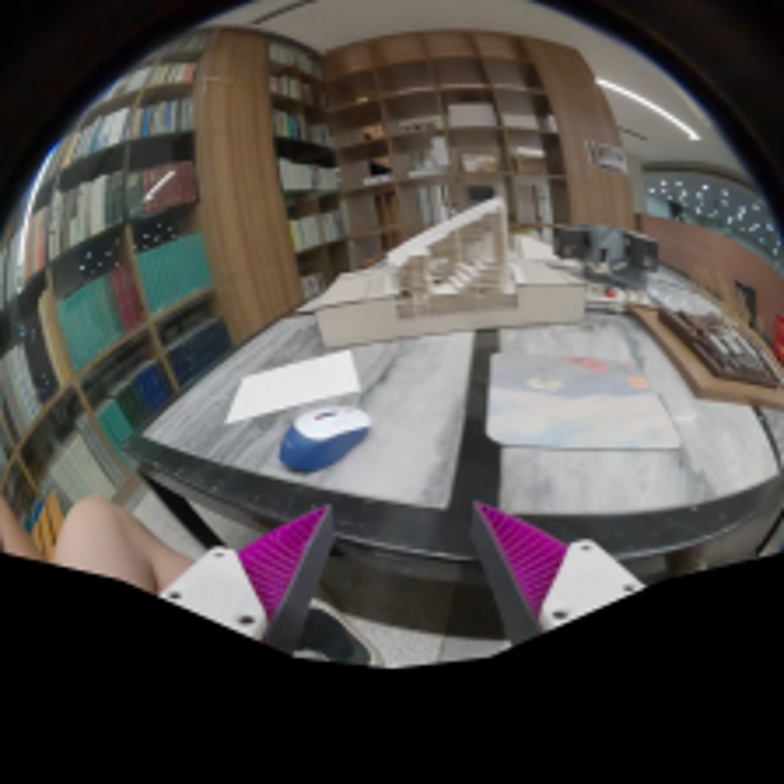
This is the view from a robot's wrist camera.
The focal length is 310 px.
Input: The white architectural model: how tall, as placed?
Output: Approx. 0.214 metres.
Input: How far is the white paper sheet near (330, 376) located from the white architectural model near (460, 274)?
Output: Approx. 0.323 metres.
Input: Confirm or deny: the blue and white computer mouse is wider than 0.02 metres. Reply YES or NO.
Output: YES.
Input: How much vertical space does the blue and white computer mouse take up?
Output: Approx. 0.036 metres.
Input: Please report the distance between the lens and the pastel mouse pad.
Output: Approx. 0.356 metres.
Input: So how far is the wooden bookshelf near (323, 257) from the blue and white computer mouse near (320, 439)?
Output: Approx. 2.616 metres.
